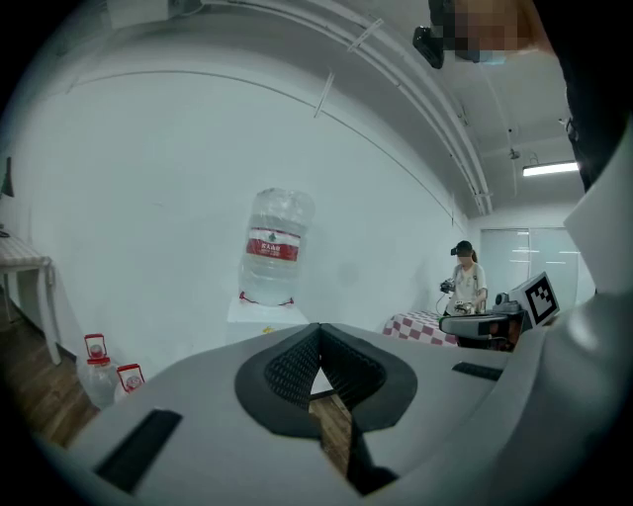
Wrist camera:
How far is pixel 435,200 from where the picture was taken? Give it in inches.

About 59.7 inches from the camera.

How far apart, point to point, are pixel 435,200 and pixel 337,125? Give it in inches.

Approximately 59.0 inches.

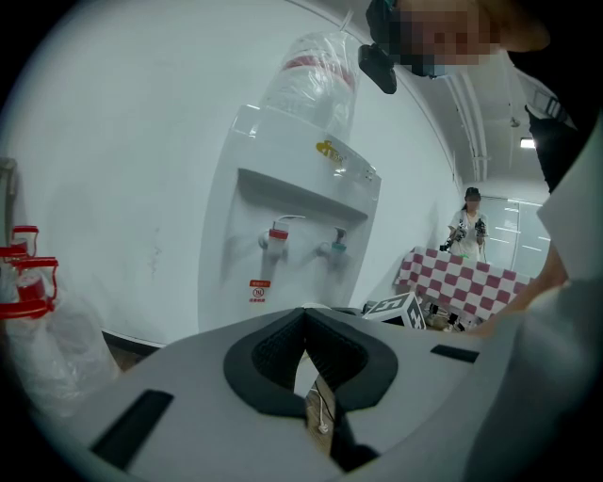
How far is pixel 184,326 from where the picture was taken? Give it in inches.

About 13.7 inches from the camera.

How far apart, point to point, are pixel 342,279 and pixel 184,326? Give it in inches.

Approximately 20.5 inches.

